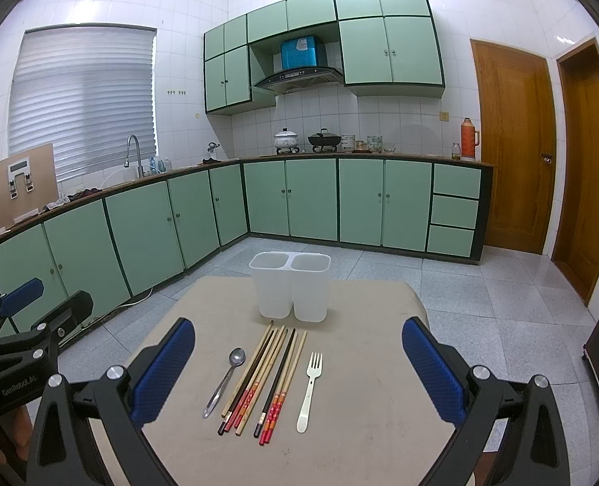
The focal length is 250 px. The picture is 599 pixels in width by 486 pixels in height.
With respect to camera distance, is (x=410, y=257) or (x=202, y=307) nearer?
(x=202, y=307)

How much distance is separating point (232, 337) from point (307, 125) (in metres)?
2.369

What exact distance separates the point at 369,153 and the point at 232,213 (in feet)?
4.230

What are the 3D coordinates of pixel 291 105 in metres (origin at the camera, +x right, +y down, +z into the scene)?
(-0.088, -1.444, 2.347)

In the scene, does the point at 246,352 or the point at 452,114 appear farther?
the point at 452,114

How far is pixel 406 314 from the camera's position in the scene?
0.478m

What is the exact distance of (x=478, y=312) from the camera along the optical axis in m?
1.126

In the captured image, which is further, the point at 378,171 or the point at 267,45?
the point at 267,45

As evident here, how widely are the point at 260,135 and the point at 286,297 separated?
255.5cm

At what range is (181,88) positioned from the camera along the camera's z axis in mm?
1967

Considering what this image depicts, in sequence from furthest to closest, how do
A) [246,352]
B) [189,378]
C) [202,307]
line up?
[202,307] → [246,352] → [189,378]

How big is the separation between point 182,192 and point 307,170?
991 mm

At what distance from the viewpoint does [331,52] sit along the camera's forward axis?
193.6cm

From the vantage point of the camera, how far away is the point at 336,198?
195.8cm

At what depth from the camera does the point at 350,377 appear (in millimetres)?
348

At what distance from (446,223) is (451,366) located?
1.867 m

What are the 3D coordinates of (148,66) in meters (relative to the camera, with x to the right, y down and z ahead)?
(-1.380, -1.642, 1.554)

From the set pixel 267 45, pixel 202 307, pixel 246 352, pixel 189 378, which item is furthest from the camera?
pixel 267 45

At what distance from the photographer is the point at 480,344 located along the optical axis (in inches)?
35.80

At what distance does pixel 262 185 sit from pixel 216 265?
0.827 metres

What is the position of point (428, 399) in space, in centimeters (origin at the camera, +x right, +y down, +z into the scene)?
(19.1, 22.9, 28.2)

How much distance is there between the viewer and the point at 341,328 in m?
0.461

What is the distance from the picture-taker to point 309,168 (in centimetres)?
196.5
